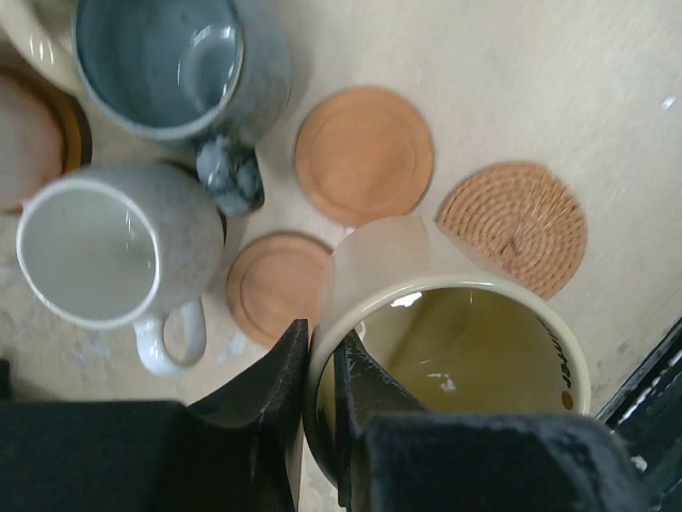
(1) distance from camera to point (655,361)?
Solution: Around 0.288 m.
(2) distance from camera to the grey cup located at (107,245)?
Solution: Around 0.262 m.
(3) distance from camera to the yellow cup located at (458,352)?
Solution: Around 0.188 m.
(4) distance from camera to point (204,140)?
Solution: Around 0.199 m.
